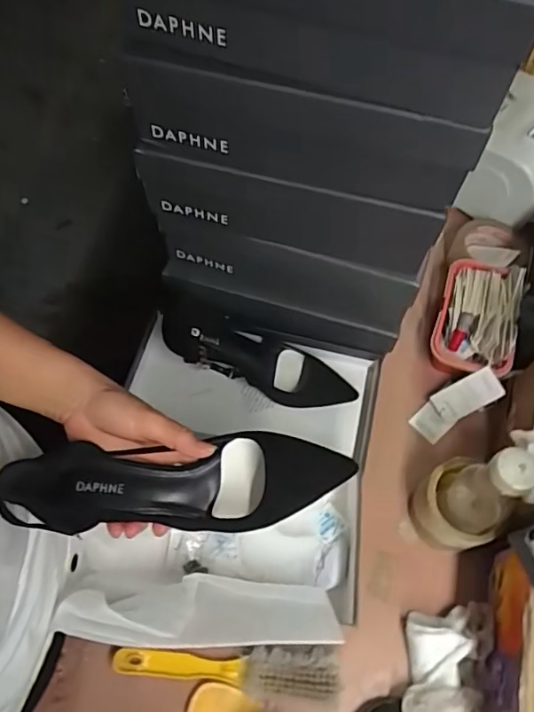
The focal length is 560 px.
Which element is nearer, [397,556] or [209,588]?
[209,588]

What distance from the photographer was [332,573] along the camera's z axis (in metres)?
0.591

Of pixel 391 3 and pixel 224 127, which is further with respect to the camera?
pixel 224 127

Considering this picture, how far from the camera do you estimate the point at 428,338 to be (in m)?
0.728

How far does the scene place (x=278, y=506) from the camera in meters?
0.441

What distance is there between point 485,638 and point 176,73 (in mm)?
600

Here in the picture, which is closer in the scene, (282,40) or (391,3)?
(391,3)

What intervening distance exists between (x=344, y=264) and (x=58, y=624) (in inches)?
17.20

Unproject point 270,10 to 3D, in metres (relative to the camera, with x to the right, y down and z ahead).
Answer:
(0.002, -0.235, 0.382)

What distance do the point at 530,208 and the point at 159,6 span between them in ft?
1.977

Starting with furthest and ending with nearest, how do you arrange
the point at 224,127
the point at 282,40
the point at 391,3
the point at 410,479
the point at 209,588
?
the point at 410,479, the point at 209,588, the point at 224,127, the point at 282,40, the point at 391,3

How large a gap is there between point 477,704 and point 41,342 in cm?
53.2

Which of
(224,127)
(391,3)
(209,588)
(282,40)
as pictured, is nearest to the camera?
(391,3)

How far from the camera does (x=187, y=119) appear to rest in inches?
19.05

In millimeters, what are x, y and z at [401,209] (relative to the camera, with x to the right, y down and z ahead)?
(122, -133, 511)

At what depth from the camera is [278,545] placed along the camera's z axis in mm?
600

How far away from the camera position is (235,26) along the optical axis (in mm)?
406

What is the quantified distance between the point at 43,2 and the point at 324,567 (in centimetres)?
142.4

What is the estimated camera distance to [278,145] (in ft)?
1.575

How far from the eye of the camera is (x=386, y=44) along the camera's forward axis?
0.385m

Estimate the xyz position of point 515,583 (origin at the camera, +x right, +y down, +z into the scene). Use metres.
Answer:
(0.250, 0.229, 0.559)

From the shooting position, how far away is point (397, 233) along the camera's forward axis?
0.540 metres

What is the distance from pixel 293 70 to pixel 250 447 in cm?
29.9
